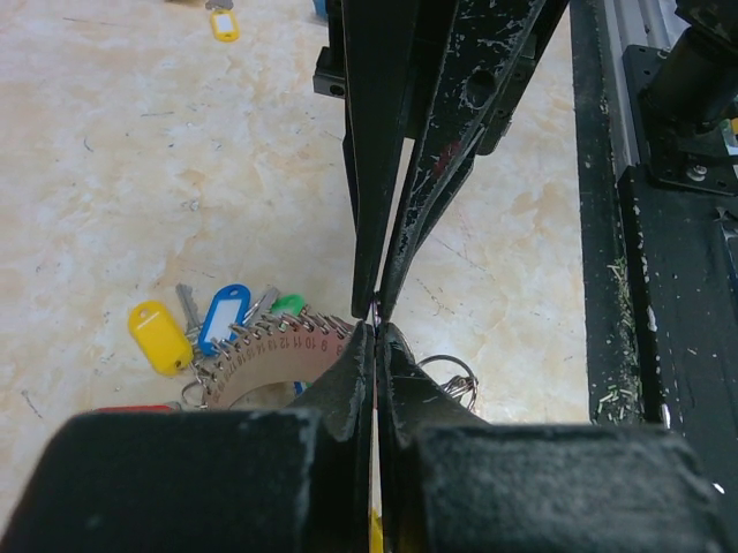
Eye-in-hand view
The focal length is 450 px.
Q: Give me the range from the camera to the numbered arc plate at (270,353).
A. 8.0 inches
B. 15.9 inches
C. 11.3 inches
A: A. 8.0 inches
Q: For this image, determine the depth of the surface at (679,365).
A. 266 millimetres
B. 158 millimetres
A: A. 266 millimetres
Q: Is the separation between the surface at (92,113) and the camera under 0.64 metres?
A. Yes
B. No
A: A. Yes
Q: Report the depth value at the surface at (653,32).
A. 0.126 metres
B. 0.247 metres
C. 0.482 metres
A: C. 0.482 metres
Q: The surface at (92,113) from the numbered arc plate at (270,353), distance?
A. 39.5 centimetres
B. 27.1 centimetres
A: B. 27.1 centimetres
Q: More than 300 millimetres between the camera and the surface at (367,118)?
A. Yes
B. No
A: B. No
